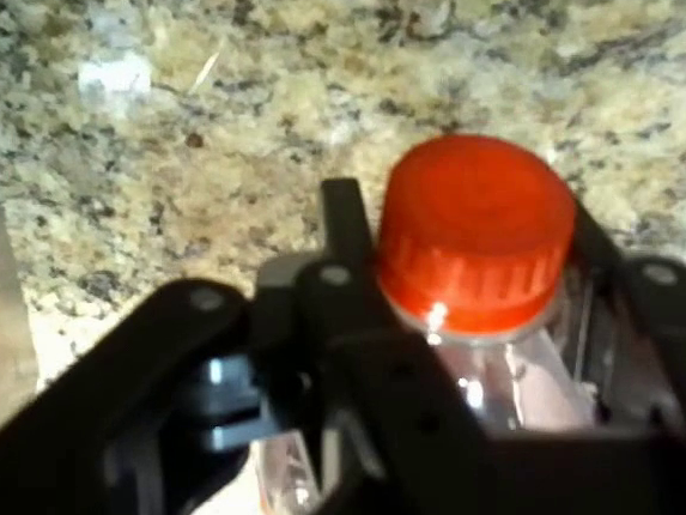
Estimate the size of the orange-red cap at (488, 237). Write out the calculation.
Physical span ≈ 2.9 cm
Opposite edges: (382, 220), (567, 251)
Span in the image = √((567 - 382)² + (251 - 220)²) = 188 px
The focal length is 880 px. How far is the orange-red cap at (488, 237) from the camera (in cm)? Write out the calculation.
Distance = focal length · physical span / span in the image = 880 · 2.9 / 188 = 13.6 cm
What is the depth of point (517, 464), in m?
0.089
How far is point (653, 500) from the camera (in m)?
0.088
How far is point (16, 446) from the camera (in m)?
0.091
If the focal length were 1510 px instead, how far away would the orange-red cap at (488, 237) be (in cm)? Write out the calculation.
Distance = focal length · physical span / span in the image = 1510 · 2.9 / 188 = 23.3 cm
